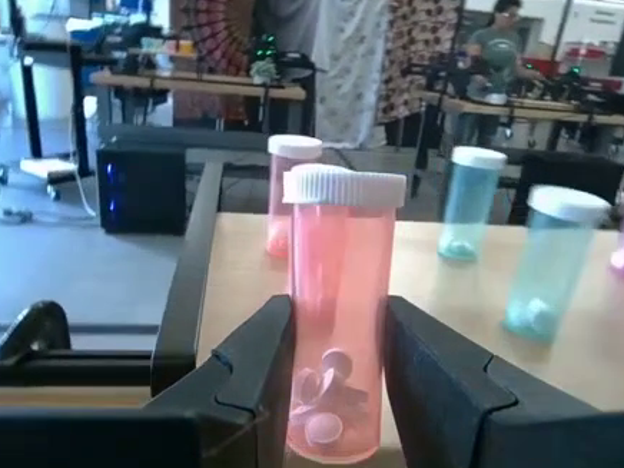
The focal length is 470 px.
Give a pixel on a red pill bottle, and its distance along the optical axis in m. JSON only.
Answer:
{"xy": [338, 314], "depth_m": 0.096}

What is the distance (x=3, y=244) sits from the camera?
8.002ft

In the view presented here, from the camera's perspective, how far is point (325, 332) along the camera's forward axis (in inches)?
3.80

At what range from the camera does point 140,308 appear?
6.590 feet

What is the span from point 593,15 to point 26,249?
4692 mm

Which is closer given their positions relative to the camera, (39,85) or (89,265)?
(89,265)

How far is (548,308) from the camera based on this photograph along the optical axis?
19.7 centimetres

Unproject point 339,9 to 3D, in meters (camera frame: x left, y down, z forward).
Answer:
(-0.264, -2.156, 4.461)

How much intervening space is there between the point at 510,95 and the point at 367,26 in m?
1.940

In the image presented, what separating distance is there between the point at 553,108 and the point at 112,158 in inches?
108.00

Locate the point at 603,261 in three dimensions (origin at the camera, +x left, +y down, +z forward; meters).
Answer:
(-0.184, 0.017, 0.295)

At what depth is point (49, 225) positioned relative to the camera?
8.857 ft

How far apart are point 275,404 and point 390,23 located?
16.565 ft

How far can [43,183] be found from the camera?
10.647 ft

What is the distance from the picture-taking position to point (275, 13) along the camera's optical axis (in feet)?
14.365

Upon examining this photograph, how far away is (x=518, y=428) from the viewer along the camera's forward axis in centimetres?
5.4

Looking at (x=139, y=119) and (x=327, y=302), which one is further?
(x=139, y=119)

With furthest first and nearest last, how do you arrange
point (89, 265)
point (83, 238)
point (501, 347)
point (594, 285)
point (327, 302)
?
point (83, 238) > point (89, 265) > point (594, 285) > point (501, 347) > point (327, 302)
